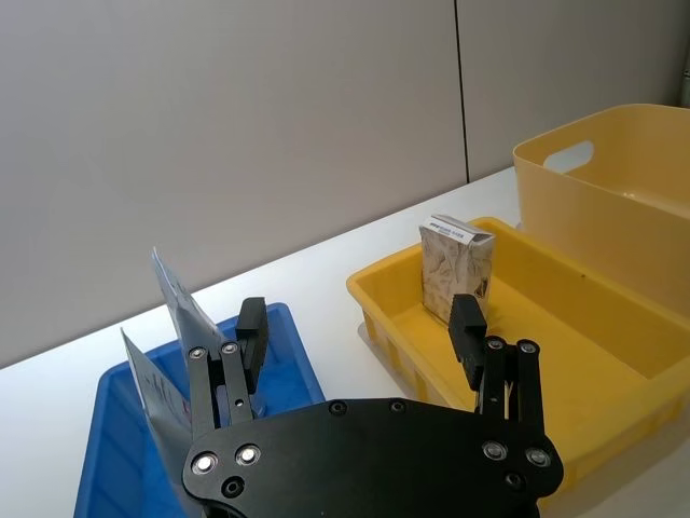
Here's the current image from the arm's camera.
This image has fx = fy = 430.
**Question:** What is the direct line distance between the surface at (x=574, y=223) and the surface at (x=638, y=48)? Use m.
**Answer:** approximately 0.511m

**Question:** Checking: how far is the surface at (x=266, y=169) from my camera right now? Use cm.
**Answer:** approximately 53.9cm

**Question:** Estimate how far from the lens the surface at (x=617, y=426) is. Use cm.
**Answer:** approximately 24.8cm

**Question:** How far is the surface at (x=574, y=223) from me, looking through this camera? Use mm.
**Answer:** approximately 418mm

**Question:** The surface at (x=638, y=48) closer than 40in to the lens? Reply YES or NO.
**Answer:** YES

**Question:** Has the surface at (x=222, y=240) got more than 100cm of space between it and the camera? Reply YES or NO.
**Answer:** NO

